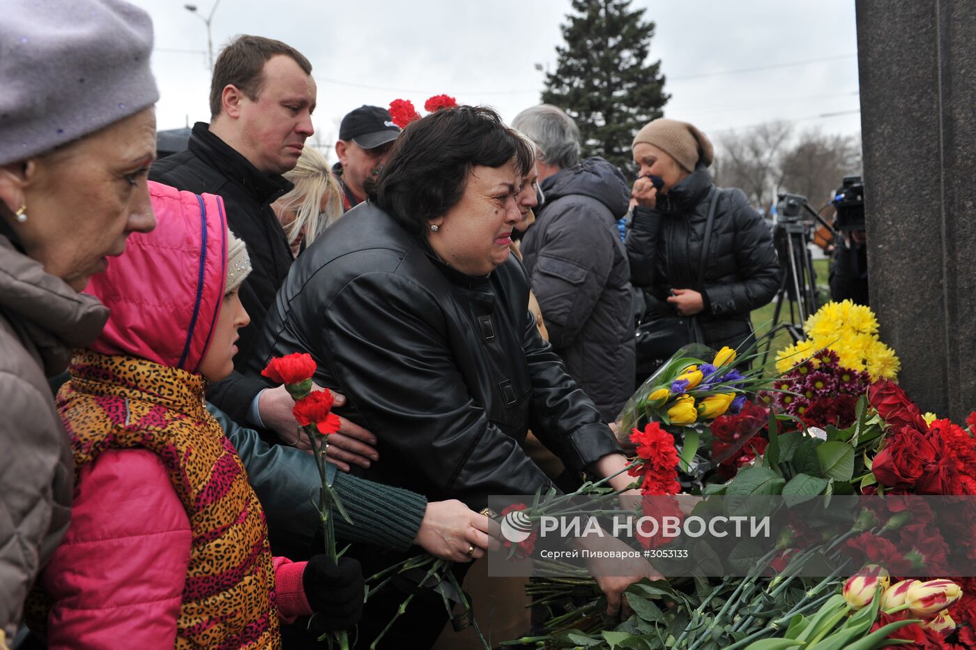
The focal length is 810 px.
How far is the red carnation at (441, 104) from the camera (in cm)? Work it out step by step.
Edges: (424, 107), (455, 98)
Physical span ≈ 10.0 cm
Apparent span = √((455 - 424)² + (107 - 98)²) = 32 px
Depth = focal length × physical span / apparent span = 810 × 10.0 / 32 = 253.1 cm
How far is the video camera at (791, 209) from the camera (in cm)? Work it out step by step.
Edges: (776, 209), (804, 209)
Physical span ≈ 28.6 cm
Apparent span = 804 - 776 = 28 px
Depth = focal length × physical span / apparent span = 810 × 28.6 / 28 = 827.4 cm
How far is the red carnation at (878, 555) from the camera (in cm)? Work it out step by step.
Edges: (843, 547), (910, 563)
Physical span ≈ 13.0 cm
Apparent span = √((910 - 843)² + (563 - 547)²) = 69 px
Depth = focal length × physical span / apparent span = 810 × 13.0 / 69 = 152.6 cm
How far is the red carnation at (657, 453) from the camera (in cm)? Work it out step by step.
Edges: (654, 421), (654, 495)
Physical span ≈ 14.5 cm
Apparent span = 495 - 421 = 74 px
Depth = focal length × physical span / apparent span = 810 × 14.5 / 74 = 158.7 cm
